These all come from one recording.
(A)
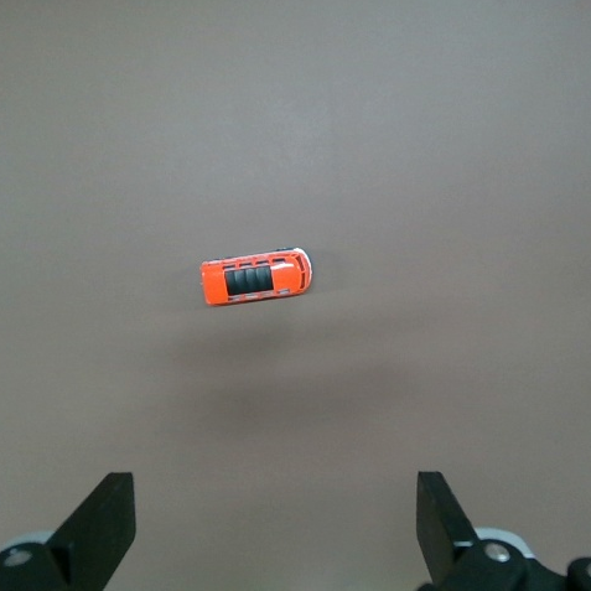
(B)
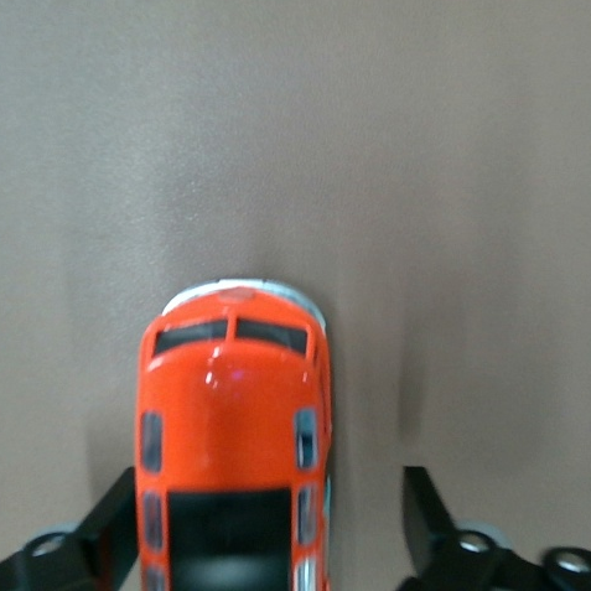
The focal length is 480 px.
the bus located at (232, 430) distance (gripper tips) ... 7 centimetres
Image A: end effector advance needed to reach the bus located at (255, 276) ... 36 centimetres
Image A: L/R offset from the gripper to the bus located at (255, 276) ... 5 centimetres left
